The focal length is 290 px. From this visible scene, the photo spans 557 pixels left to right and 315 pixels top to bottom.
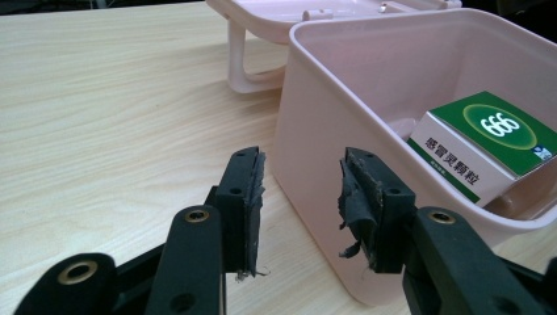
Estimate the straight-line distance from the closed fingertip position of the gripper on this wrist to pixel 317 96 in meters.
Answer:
0.06

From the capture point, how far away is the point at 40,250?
18.5 centimetres

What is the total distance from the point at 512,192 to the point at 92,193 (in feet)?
1.22

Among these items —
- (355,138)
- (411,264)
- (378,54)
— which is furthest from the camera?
(378,54)

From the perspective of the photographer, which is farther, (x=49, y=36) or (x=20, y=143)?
(x=49, y=36)

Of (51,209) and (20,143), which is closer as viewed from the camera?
(51,209)

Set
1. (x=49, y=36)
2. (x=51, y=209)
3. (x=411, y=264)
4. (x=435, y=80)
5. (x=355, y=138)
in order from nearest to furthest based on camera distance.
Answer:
(x=411, y=264), (x=355, y=138), (x=51, y=209), (x=435, y=80), (x=49, y=36)

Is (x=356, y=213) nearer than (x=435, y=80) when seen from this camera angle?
Yes

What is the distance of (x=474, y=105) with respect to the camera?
0.774 ft

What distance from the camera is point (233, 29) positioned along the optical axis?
0.24 metres

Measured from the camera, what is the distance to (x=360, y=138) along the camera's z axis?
0.452 ft

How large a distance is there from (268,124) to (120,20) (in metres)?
0.29

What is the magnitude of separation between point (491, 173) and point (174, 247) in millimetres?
218

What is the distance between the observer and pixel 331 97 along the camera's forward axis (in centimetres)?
14.8

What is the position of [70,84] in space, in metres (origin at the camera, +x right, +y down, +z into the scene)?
(-0.217, -0.076, 0.295)

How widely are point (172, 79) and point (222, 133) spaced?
10.5 centimetres

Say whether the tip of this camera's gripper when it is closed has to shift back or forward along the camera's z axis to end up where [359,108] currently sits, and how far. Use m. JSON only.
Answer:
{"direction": "forward", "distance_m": 0.019}

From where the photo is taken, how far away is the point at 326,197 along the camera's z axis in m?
0.18

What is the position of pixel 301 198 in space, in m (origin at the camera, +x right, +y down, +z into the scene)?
(0.018, 0.031, 0.214)

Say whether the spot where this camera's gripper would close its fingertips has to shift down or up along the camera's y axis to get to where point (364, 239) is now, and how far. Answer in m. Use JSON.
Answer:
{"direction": "down", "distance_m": 0.017}

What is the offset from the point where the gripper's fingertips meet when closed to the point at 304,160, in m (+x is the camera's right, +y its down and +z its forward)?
(0.008, -0.004, 0.082)

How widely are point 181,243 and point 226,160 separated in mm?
199

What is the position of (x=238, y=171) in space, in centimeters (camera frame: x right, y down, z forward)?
(-1.2, 0.4, 8.8)

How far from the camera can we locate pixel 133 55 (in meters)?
0.35

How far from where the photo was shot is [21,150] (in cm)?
23.3

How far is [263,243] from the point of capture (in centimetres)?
21.1

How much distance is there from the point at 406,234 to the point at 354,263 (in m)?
0.12
